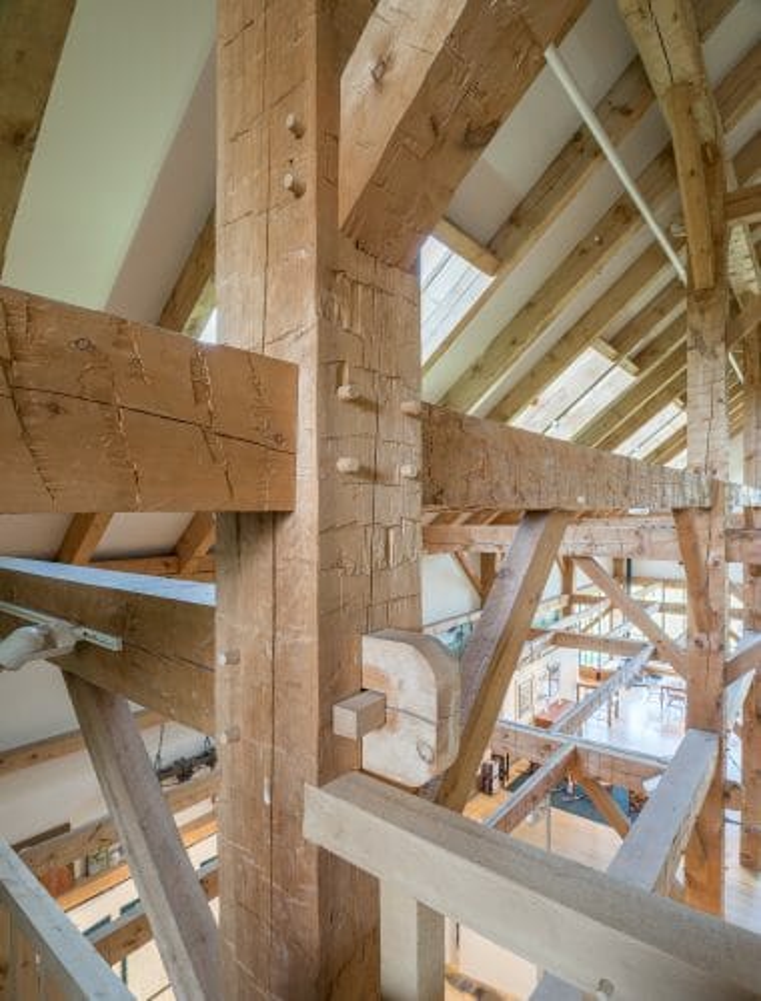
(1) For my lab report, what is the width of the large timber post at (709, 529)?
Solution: Probably around 0.30m.
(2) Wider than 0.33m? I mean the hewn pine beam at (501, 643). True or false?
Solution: False.
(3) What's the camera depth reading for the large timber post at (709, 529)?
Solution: I'd estimate 4.65m.
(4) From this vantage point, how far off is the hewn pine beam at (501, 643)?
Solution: It's about 2.44m away.
